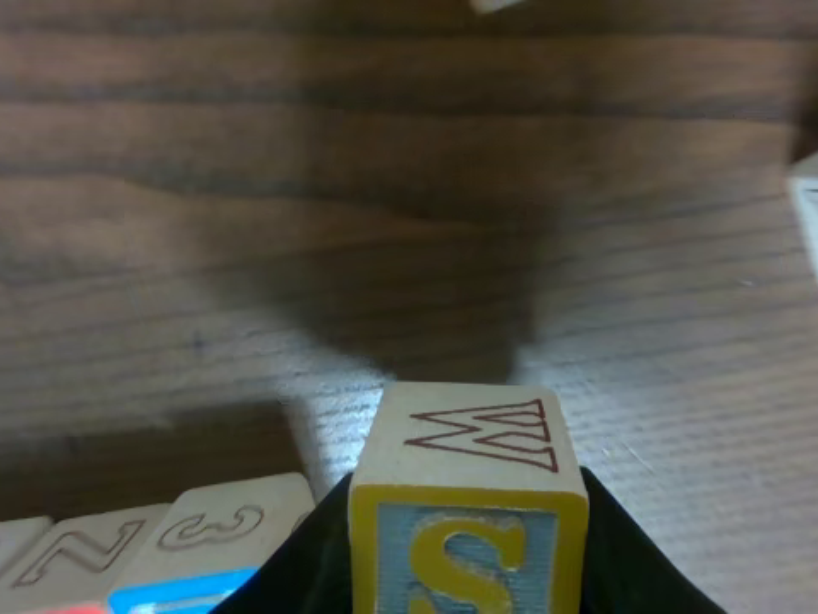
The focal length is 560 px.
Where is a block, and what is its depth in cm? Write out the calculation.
Location: (469, 495)
Endpoints: (350, 498), (587, 498)
Size in the image = 587 − 350 = 237 px
Physical size ≈ 3.0 cm
Distance = focal length × physical size / size in the image = 560 × 3.0 / 237 = 7.1 cm
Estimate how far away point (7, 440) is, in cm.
12.1
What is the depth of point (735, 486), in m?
0.130
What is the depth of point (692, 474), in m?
0.129
